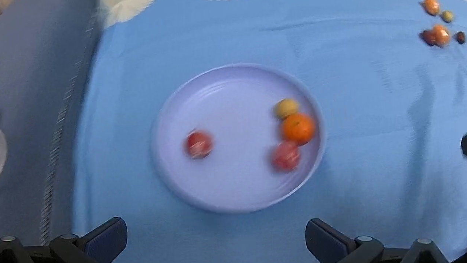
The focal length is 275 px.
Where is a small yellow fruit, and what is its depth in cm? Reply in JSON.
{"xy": [286, 108], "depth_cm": 32.2}
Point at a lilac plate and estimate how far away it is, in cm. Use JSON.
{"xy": [226, 92], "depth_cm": 36.1}
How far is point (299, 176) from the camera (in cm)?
29.1
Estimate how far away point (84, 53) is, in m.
0.429
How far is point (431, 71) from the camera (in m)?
0.332
